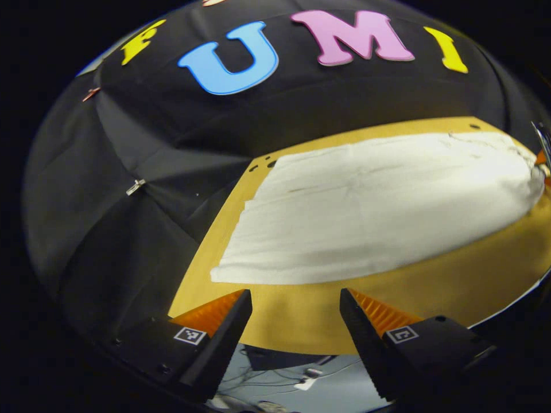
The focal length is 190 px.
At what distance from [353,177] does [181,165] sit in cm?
69.5

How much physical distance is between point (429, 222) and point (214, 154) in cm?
80.3

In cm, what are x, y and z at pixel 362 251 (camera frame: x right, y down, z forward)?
(13.2, 7.9, 25.1)

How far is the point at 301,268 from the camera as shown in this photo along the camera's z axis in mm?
285

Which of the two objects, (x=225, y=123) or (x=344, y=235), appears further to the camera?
(x=225, y=123)

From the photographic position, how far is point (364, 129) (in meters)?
0.58

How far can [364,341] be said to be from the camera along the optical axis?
0.229 ft

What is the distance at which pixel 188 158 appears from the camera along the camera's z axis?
0.72 m

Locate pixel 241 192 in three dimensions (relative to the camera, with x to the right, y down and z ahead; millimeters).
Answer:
(-116, -54, 612)

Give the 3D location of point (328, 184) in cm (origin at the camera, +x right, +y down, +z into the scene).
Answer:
(12.3, -6.0, 41.8)

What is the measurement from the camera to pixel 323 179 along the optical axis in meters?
0.44

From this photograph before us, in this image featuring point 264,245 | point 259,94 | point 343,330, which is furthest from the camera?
point 259,94

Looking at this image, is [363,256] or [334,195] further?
[334,195]

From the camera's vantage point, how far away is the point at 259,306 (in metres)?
0.26

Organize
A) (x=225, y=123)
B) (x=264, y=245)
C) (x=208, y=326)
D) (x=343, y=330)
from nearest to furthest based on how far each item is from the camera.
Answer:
(x=208, y=326), (x=343, y=330), (x=264, y=245), (x=225, y=123)

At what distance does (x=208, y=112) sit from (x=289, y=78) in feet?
1.03

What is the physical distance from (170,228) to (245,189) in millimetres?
471

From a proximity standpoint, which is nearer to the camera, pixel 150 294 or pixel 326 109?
pixel 326 109

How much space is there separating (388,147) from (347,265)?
388 millimetres

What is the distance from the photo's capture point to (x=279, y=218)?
1.345 ft

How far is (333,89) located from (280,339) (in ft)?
2.37

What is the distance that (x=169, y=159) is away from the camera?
68.9 centimetres

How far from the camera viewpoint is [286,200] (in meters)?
0.45
